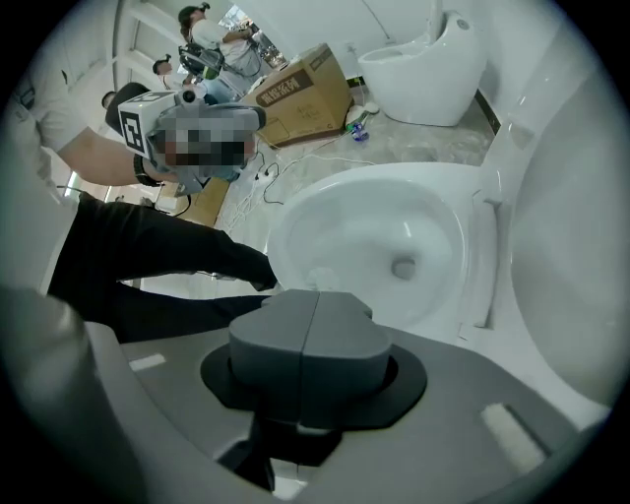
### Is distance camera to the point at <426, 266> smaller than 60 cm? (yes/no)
Yes

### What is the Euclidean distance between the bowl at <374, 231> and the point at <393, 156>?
Roughly 59.5 cm in a straight line.

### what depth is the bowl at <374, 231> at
The bowl at <374, 231> sits about 40.1 cm away.

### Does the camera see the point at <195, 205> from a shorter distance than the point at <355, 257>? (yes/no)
No

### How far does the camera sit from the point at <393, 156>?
Close to 68.6 cm.

